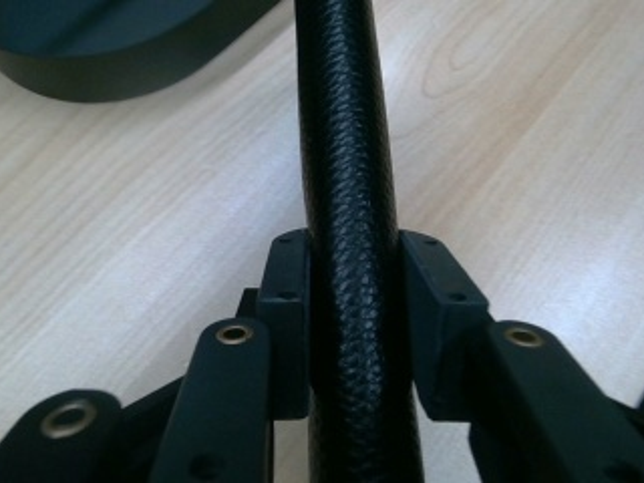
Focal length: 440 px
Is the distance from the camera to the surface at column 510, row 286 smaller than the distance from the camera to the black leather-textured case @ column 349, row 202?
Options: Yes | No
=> No
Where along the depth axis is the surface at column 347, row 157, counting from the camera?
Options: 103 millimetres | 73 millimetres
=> 103 millimetres
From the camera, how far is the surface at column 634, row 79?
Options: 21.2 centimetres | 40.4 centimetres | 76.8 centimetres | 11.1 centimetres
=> 21.2 centimetres
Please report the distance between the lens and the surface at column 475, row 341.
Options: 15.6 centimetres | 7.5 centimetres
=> 7.5 centimetres
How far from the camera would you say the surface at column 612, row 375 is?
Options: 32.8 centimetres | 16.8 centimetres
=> 16.8 centimetres
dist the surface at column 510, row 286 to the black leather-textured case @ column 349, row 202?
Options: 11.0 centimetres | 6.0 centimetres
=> 11.0 centimetres
